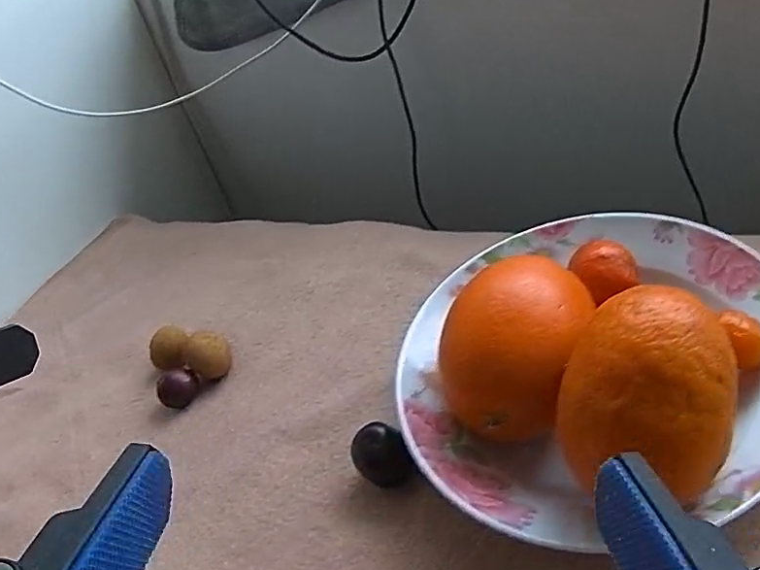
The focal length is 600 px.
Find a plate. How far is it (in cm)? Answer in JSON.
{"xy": [522, 488], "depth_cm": 20.4}
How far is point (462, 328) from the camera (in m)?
0.217
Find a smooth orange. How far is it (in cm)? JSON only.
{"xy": [512, 331], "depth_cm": 20.4}
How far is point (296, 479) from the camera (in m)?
0.260
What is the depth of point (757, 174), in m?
0.386
